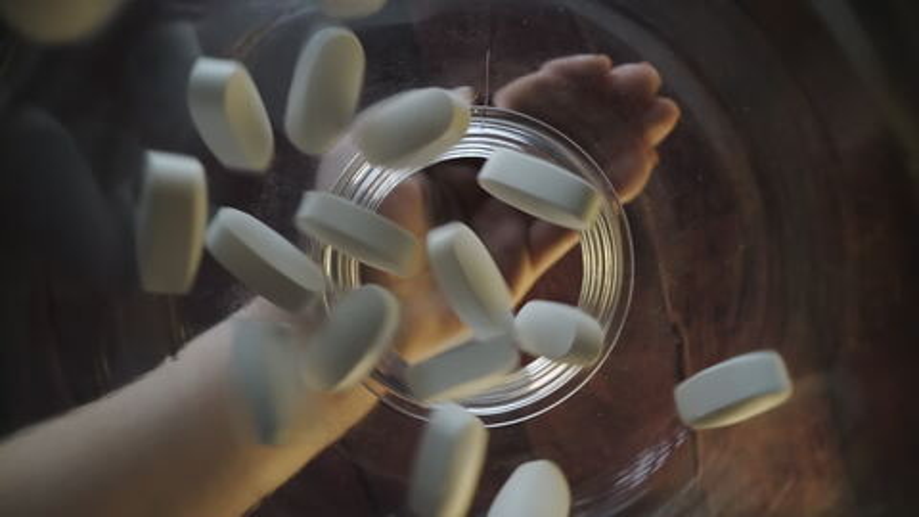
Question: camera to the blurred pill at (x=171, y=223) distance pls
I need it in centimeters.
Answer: 21 centimeters

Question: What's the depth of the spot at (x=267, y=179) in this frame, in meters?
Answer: 0.24 meters

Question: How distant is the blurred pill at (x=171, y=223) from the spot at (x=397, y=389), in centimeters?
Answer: 4 centimeters

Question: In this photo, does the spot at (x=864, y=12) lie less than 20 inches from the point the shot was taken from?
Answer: Yes

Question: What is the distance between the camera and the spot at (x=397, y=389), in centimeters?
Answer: 24 centimeters

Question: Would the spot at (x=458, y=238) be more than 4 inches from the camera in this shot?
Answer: Yes

